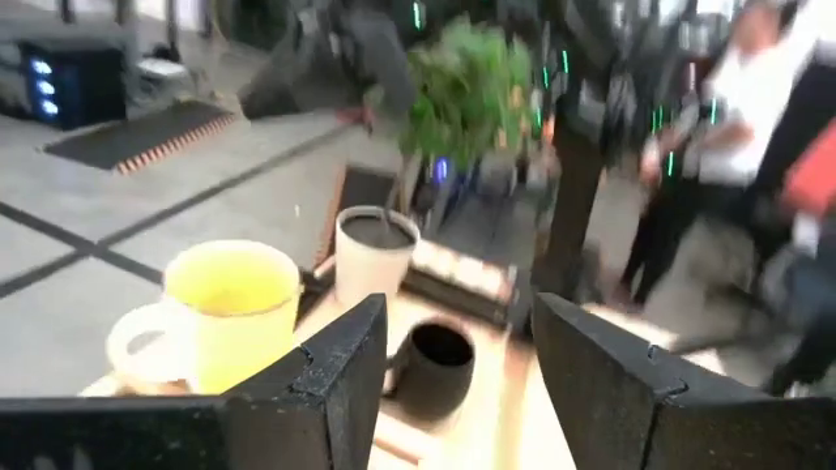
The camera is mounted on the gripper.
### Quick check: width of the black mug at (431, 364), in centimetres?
10.4

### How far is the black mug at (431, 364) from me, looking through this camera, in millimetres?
504

